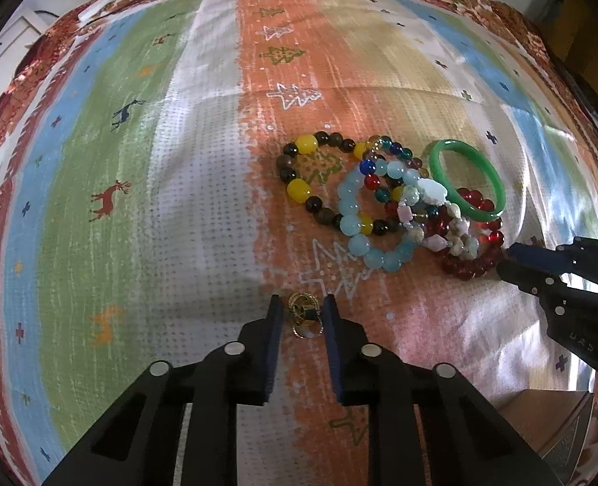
[request] What is the depth separation between the point at (389, 361) and the point at (339, 285), the farther of the two? Give it in cm. Just the number.
[reply] 5.8
[request] Any idea how far the point at (152, 64) is from the point at (339, 285)? Give it in cm. Just the number.
[reply] 28.3
[request] At what distance from the camera does the point at (455, 211) appear? Give it in cm. Just the number.
[reply] 13.3
[request] Quick one: depth of the point at (446, 319)? Give it in cm. Just the number.
[reply] 12.4
[request] Note to self: check how much farther the point at (480, 69) is from the camera than the point at (146, 123). Give it in cm. Just the number.
[reply] 7.3
[request] From the camera, how far is the point at (152, 64)? Give it in cm. Just the number.
[reply] 17.7
